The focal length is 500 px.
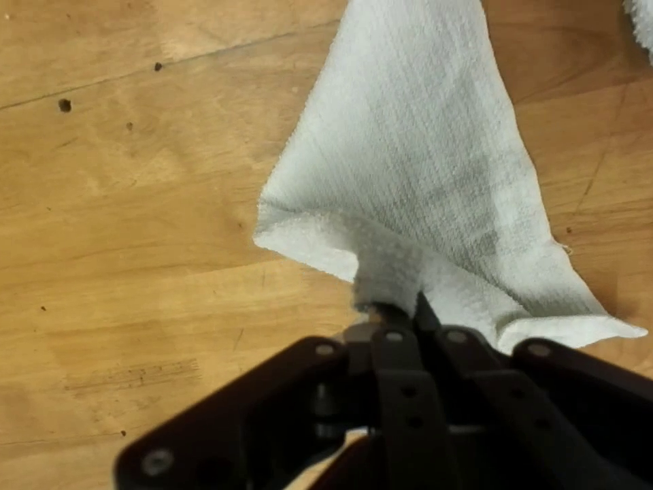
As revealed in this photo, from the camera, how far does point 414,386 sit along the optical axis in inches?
3.93

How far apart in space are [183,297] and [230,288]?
0.042 meters

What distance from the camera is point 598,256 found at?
35.7 cm

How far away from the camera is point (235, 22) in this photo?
0.318 meters

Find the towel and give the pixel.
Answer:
(407, 128)

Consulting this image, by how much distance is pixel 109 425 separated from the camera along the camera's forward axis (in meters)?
0.467

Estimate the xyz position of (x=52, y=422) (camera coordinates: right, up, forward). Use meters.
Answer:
(-0.265, -0.172, 0.473)

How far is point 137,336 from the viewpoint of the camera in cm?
42.3

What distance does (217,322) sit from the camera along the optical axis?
0.409 meters

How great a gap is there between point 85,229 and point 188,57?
0.160 metres

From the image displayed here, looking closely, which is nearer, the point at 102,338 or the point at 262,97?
the point at 262,97

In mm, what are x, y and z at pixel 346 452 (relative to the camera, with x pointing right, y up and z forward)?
(4, -37, 90)

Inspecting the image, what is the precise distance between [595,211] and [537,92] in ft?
0.301

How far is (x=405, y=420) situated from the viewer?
0.089m

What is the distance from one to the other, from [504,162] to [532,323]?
4.28 inches

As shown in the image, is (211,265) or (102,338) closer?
(211,265)

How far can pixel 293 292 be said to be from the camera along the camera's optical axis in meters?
0.392

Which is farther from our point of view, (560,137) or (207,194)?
(207,194)
